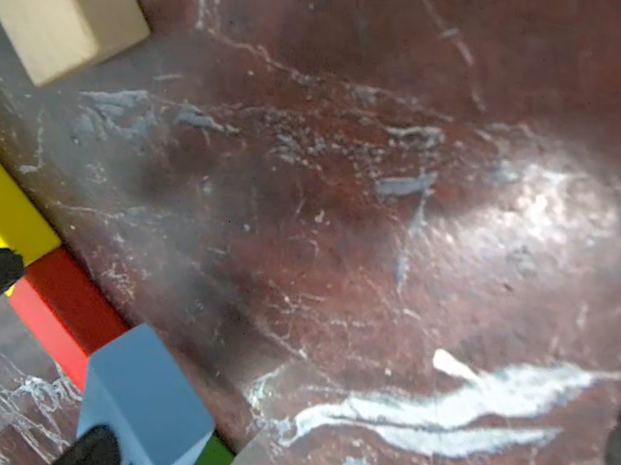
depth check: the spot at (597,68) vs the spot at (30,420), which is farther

Looking at the spot at (597,68) and the spot at (30,420), the one further back is the spot at (30,420).

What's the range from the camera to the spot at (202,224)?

The spot at (202,224) has a depth from the camera of 140 mm.

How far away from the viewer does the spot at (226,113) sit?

The spot at (226,113) appears at a camera distance of 114 mm.

